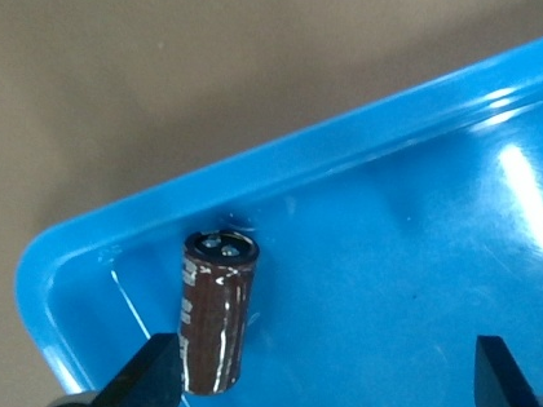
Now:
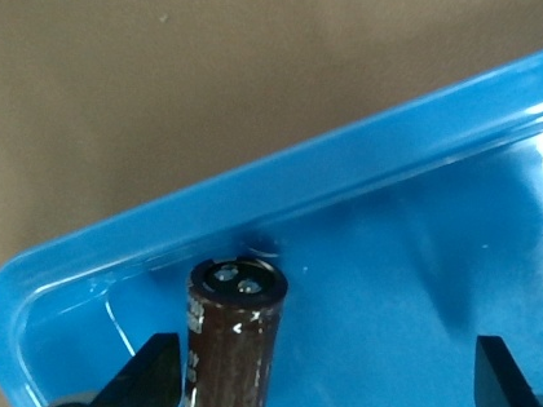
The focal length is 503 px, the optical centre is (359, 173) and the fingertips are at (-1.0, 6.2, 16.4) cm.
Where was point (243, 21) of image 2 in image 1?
[224, 48]
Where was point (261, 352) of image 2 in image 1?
[240, 300]
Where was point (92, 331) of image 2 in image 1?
[101, 292]
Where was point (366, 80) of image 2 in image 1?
[319, 94]
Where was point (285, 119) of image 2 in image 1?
[257, 123]
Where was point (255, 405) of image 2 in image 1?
[235, 341]
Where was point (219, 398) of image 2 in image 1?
[207, 336]
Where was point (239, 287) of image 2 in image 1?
[222, 251]
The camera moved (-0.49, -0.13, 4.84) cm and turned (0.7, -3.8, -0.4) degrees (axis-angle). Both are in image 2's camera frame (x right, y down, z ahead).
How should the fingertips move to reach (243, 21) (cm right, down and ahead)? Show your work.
Match in image 1: (224, 48)
Lens distortion: small
Without the rotation = (224, 48) rotated by (-0.7, 3.8, 0.4) degrees = (260, 56)
Parallax in y = 56 - 21 = 35 px
Pixels from centre = 56 - 173 = -117 px
Depth = (focal length * move down - pixels from centre * move ahead) / parallax = (503 * (-0.13) - (-117) * 4.84) / 35 = (-65.39 - (-566.28)) / 35 = 500.89 / 35 = 14.3 cm
Right of the camera = (x - centre x) * depth / focal length = (243 - 359) * 14.3 / 503 = -3.3 cm
Down from the camera = (y - centre y) * depth / focal length = (21 - 173) * 14.3 / 503 = -4.3 cm
Offset = (right, down, depth) - fingertips = (-3.3, -4.3, 14.3) - (-1.0, 6.2, 16.4) = (-2.3, -10.5, -2.1) cm
Between the fingers? no
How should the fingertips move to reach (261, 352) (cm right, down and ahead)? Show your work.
Match in image 1: (240, 300)
Lens distortion: small
Without the rotation = (240, 300) rotated by (-0.7, 3.8, 0.4) degrees = (274, 304)
Parallax in y = 304 - 352 = -48 px
Pixels from centre = 304 - 173 = 131 px
Depth = (focal length * move down - pixels from centre * move ahead) / parallax = (503 * (-0.13) - 131 * 4.84) / (-48) = (-65.39 - 634.04) / (-48) = -699.43 / (-48) = 14.6 cm
Right of the camera = (x - centre x) * depth / focal length = (261 - 359) * 14.6 / 503 = -2.8 cm
Down from the camera = (y - centre y) * depth / focal length = (352 - 173) * 14.6 / 503 = 5.2 cm
Offset = (right, down, depth) - fingertips = (-2.8, 5.2, 14.6) - (-1.0, 6.2, 16.4) = (-1.8, -1.0, -1.8) cm
Between the fingers? maybe
